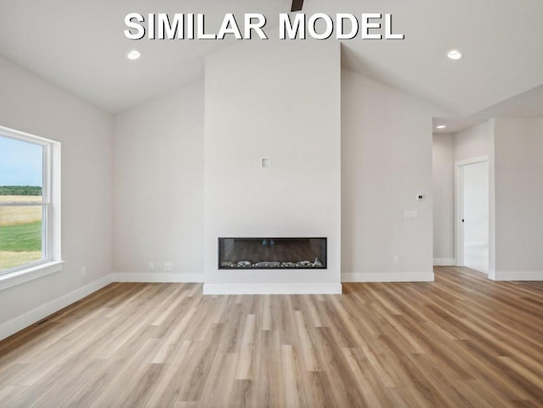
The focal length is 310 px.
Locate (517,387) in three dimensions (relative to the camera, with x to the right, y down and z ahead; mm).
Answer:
(1735, 1293, 2231)

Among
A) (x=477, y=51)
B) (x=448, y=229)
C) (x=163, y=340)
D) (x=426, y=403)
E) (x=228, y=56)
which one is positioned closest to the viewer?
(x=426, y=403)

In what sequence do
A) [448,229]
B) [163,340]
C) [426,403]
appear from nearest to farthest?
1. [426,403]
2. [163,340]
3. [448,229]

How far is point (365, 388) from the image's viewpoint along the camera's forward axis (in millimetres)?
2192

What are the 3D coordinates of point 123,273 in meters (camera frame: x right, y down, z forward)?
(-2.47, 1.16, 5.12)

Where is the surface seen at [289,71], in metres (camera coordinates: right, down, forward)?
(0.26, -1.95, 4.56)

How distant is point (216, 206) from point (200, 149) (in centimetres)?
118

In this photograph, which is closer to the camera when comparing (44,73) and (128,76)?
(44,73)

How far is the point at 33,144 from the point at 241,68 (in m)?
2.85

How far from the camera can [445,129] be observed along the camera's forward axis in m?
6.12

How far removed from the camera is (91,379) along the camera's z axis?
7.42ft

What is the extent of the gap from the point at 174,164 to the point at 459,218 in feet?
18.1

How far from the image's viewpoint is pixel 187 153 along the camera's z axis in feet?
16.8

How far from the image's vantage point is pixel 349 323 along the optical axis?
338 centimetres

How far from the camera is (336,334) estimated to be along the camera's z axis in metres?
3.08

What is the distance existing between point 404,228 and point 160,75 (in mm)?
4554

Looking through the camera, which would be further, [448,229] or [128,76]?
[448,229]

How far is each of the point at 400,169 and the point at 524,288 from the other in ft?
8.39

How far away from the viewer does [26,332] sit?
10.1ft

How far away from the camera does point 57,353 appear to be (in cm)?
265

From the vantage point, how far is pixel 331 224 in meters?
4.56

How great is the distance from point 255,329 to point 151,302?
166cm

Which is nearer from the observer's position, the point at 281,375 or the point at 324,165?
the point at 281,375
